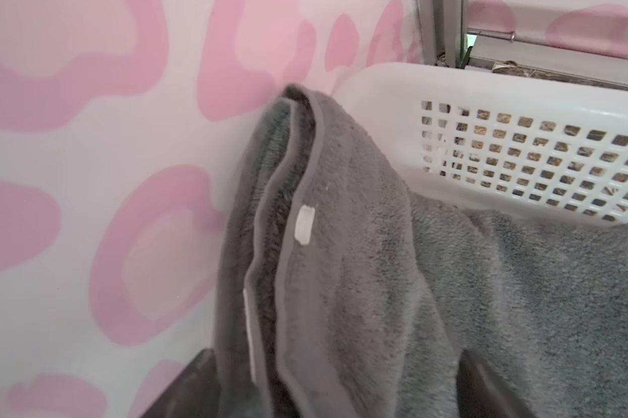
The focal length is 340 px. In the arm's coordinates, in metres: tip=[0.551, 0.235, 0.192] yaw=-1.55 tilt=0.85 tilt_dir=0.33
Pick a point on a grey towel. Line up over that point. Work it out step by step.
Grey towel: pixel (623, 333)
Going straight down, the gripper lands at: (372, 345)
Gap right in the image ≈ 0.121 m
Gap up in the image ≈ -0.001 m
Image right, in the arm's axes = (cos(yaw), sin(yaw)) = (cos(-1.55), sin(-1.55)) = (0.021, -1.000)
Image up, in the arm's axes = (-sin(yaw), cos(yaw)) = (1.000, 0.021)
Move = gap right × image right + gap up × image up = 0.121 × (0.021, -1.000) + (-0.001) × (1.000, 0.021) = (0.002, -0.121) m
Target = tip + move = (0.551, 0.235) + (0.002, -0.121) = (0.553, 0.114) m
Distance to move = √(0.002² + (-0.121)²) = 0.121 m
Lined up already (within 0.02 m)? 0.121 ≥ 0.02, so no
